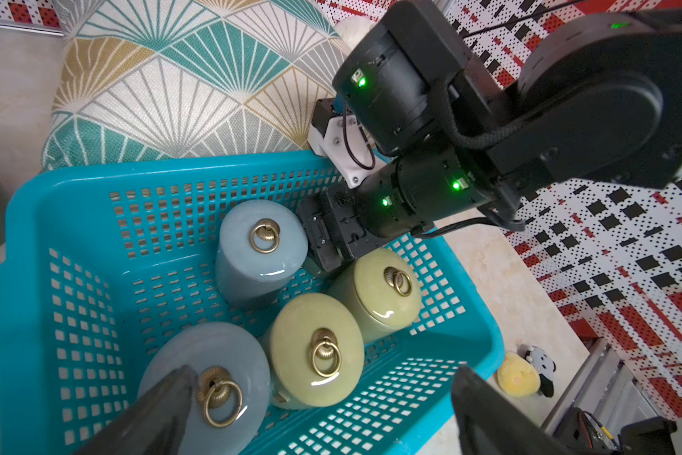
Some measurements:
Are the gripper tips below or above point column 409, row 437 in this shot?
Above
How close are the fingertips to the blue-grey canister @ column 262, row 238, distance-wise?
15.3 cm
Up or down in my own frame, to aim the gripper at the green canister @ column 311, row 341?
Down
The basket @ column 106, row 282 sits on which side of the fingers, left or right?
Left
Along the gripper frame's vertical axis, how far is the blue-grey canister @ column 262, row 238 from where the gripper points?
Down by 2.6 cm
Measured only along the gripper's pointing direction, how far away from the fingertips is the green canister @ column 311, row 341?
8.6 cm
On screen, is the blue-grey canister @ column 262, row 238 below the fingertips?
No
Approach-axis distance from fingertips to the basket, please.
13.5 cm
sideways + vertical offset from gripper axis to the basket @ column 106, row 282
Left by 19.0 cm / down by 6.3 cm
